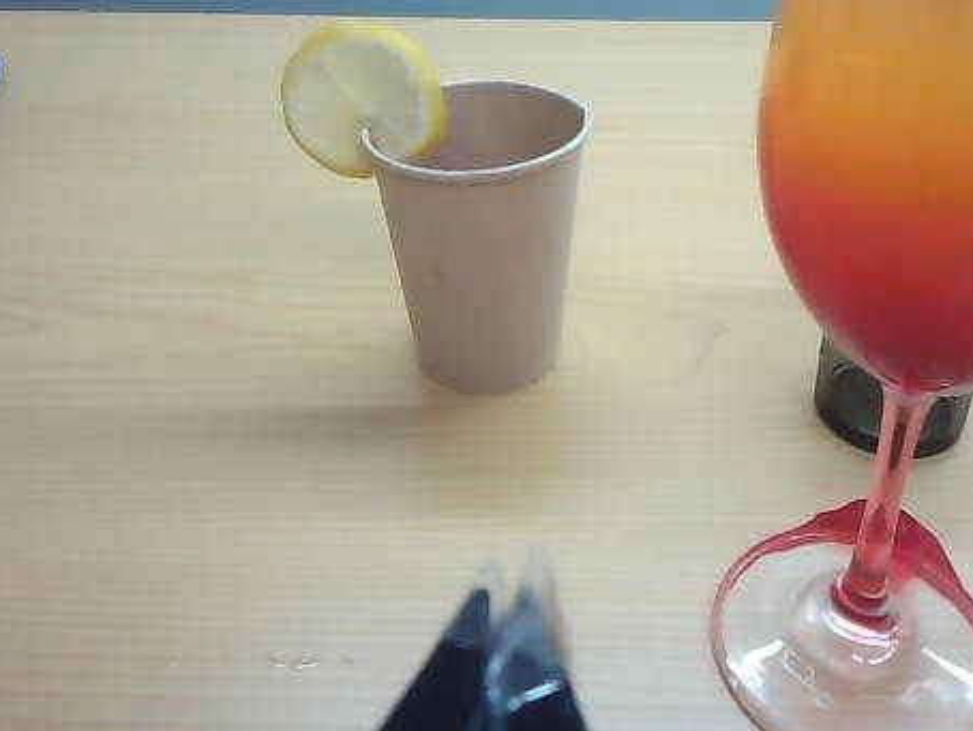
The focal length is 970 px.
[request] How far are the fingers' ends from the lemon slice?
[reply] 0.249 m
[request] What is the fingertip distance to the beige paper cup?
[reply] 0.211 m
